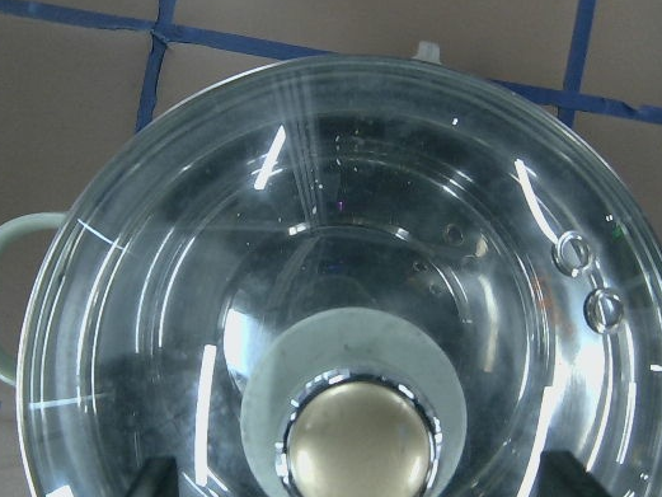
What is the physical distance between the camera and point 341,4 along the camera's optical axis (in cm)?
34.2

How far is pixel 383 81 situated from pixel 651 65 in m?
0.23

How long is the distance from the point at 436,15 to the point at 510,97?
0.17 meters

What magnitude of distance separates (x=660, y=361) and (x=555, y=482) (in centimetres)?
9.6

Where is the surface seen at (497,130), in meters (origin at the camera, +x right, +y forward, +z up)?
(0.056, 0.198, 0.040)

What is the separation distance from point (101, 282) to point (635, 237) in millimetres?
184

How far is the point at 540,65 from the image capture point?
1.131ft

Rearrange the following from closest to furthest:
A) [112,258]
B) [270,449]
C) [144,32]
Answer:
[270,449]
[112,258]
[144,32]

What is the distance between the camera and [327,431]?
5.69 inches

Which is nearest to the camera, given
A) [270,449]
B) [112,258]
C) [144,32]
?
[270,449]

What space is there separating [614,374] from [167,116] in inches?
6.98

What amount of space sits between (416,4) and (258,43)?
0.09 metres

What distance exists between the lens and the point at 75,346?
20.1 centimetres

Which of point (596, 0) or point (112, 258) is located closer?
point (112, 258)

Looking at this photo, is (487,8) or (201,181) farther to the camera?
(487,8)

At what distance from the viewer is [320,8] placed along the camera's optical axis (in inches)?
13.44

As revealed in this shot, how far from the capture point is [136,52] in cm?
34.2

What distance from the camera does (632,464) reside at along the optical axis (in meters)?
0.21

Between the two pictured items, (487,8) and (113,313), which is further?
(487,8)

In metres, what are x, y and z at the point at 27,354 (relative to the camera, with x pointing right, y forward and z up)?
(-0.103, 0.196, -0.036)

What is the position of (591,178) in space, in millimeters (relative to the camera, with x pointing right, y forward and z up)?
(87, 198, 23)

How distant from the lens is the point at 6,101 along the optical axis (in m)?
0.34

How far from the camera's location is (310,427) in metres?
0.14
